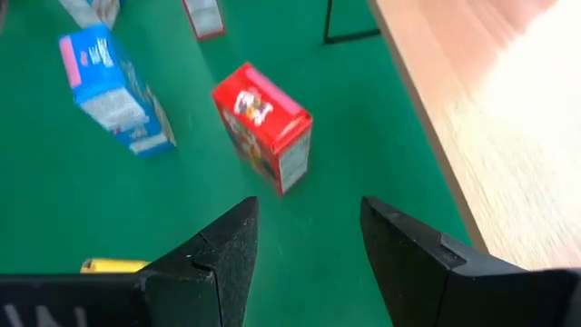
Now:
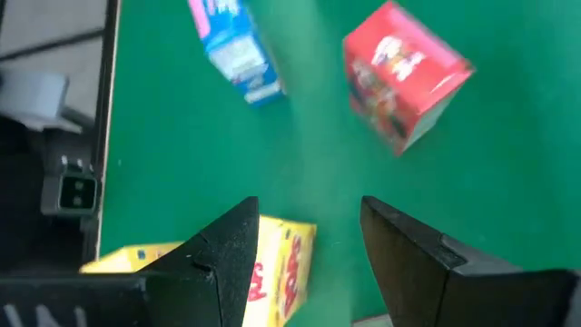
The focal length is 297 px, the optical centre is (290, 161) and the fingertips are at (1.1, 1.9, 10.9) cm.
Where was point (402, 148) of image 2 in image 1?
[281, 189]
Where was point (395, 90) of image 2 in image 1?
[255, 133]
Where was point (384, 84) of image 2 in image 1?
[246, 129]
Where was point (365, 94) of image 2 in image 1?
[239, 140]
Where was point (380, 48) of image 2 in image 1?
[239, 99]
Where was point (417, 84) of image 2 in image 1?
[270, 129]
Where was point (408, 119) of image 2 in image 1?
[270, 159]
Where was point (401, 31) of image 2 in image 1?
[254, 86]
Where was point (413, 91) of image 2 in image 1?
[268, 134]
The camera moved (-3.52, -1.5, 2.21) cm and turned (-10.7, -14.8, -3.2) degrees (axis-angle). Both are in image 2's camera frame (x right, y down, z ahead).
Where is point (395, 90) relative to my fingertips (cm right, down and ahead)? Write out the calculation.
Match in image 1: (255, 133)
Lens distortion: small
Without the rotation = (255, 133) rotated by (10.7, 14.8, 3.2) degrees = (336, 75)
Parallax in x = 336 - 395 = -59 px
Pixels from centre = 336 - 290 = 46 px
Depth = (focal length * move right - pixels from centre * move ahead) / parallax = (297 * (-3.52) - 46 * 2.21) / (-59) = (-1045.44 - 101.66) / (-59) = -1147.1 / (-59) = 19.4 cm
Right of the camera = (x - centre x) * depth / focal length = (395 - 290) * 19.4 / 297 = 6.9 cm
Down from the camera = (y - centre y) * depth / focal length = (90 - 161) * 19.4 / 297 = -4.6 cm
Offset = (right, down, depth) - fingertips = (6.9, -4.6, 19.4) - (1.1, 1.9, 10.9) = (5.8, -6.5, 8.5) cm
Between the fingers? no
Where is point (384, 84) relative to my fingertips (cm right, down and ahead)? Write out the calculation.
Match in image 1: (246, 129)
Lens distortion: small
Without the rotation = (246, 129) rotated by (10.7, 14.8, 3.2) degrees = (327, 71)
Parallax in x = 327 - 384 = -57 px
Pixels from centre = 327 - 290 = 37 px
Depth = (focal length * move right - pixels from centre * move ahead) / parallax = (297 * (-3.52) - 37 * 2.21) / (-57) = (-1045.44 - 81.77) / (-57) = -1127.21 / (-57) = 19.8 cm
Right of the camera = (x - centre x) * depth / focal length = (384 - 290) * 19.8 / 297 = 6.3 cm
Down from the camera = (y - centre y) * depth / focal length = (84 - 161) * 19.8 / 297 = -5.1 cm
Offset = (right, down, depth) - fingertips = (6.3, -5.1, 19.8) - (1.1, 1.9, 10.9) = (5.2, -7.0, 8.9) cm
Between the fingers? no
